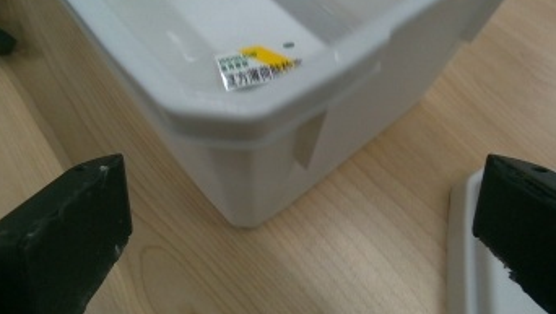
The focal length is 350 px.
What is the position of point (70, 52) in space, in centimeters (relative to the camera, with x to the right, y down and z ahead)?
(-14.9, -7.5, 24.5)

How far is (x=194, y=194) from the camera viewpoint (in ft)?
0.655

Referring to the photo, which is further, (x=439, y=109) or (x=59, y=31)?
(x=59, y=31)

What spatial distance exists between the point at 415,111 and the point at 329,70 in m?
0.169

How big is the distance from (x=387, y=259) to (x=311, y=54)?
0.143m

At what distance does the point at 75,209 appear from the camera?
0.064 m

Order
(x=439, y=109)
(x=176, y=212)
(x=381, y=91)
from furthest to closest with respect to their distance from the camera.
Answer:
(x=439, y=109) → (x=176, y=212) → (x=381, y=91)

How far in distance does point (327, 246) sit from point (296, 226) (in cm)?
1.9

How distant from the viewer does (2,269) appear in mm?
52

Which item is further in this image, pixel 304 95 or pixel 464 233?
pixel 464 233

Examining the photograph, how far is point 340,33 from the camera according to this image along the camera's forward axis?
0.255m

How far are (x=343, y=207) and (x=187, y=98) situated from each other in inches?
5.65

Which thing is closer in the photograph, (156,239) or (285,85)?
(285,85)

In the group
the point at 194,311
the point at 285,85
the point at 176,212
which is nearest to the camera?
the point at 285,85

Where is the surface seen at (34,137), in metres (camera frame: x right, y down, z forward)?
(-0.151, -0.012, 0.213)

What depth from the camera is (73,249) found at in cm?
6.4

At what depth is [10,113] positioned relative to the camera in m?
0.220

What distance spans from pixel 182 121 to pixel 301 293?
13.3cm

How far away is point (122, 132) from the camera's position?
0.216 metres

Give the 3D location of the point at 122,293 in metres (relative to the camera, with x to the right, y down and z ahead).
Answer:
(-0.078, 0.068, 0.176)

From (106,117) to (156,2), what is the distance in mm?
106

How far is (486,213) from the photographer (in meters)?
0.082

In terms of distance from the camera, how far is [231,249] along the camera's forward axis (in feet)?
0.614
